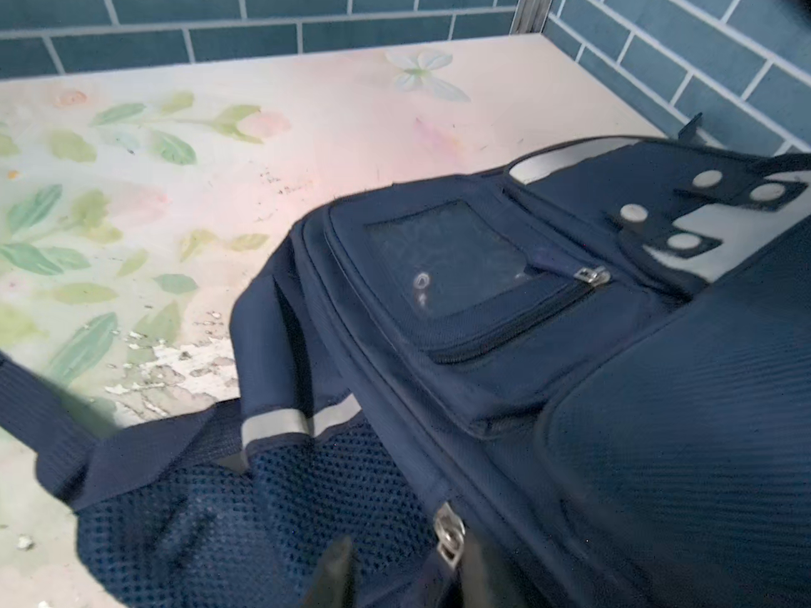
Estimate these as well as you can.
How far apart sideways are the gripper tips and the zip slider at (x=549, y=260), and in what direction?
Close to 7.6 cm to the right.
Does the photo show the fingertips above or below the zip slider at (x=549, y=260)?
The fingertips appear below the zip slider at (x=549, y=260) in the photo.
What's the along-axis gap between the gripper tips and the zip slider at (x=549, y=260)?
Roughly 13.9 cm ahead of the tips.
